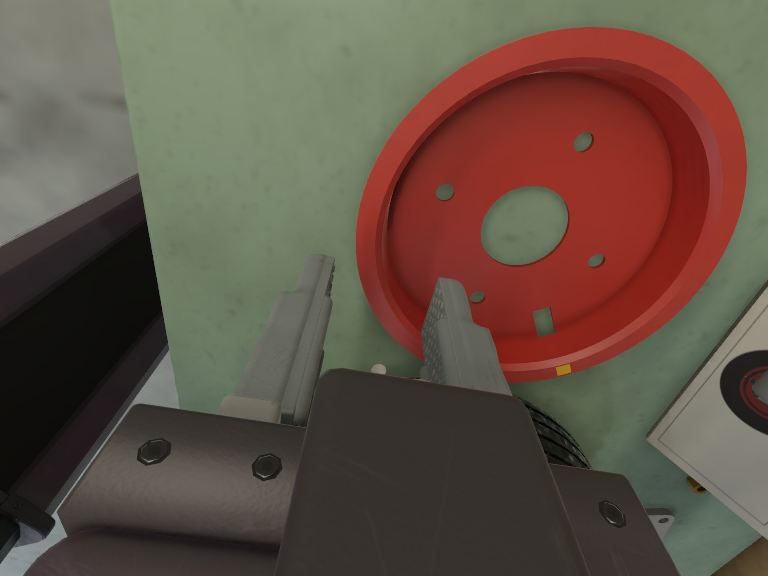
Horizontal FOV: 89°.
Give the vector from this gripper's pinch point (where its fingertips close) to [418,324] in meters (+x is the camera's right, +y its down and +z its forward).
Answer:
(0.027, 0.023, 0.125)

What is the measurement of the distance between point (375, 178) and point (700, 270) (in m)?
0.214

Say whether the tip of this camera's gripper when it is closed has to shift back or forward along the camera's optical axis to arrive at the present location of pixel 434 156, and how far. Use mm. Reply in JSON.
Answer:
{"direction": "forward", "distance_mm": 83}

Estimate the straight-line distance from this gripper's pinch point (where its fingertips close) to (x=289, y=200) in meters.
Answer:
0.134

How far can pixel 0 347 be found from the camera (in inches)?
15.59

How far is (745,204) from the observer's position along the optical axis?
26.1cm

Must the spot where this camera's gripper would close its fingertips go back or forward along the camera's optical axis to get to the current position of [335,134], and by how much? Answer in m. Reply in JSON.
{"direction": "forward", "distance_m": 0.079}

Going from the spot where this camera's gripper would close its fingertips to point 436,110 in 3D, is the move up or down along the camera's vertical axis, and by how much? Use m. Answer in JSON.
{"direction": "up", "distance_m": 0.094}

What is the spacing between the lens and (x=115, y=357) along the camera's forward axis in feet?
1.694

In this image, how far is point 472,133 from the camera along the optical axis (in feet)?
0.769

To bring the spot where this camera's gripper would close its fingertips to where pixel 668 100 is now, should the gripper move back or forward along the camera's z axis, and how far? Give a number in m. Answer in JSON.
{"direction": "forward", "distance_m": 0.045}

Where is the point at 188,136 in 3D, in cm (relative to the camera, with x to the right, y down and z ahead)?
(-12.0, -9.3, 23.8)

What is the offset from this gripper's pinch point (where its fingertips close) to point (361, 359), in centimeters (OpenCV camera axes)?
(-1.8, 5.8, 17.6)

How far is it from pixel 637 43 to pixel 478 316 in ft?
0.623

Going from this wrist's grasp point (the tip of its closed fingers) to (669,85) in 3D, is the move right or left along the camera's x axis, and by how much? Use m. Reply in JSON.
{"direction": "right", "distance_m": 0.143}

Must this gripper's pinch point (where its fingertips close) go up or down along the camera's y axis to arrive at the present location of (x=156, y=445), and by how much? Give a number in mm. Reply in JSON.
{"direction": "down", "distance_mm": 22}

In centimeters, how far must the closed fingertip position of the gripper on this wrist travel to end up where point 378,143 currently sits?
12.4

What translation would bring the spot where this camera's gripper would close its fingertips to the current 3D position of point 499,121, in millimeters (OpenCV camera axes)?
(70, -102, 72)

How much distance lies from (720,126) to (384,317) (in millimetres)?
213

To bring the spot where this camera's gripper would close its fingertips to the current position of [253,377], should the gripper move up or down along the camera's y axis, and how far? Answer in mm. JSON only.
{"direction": "down", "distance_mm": 18}
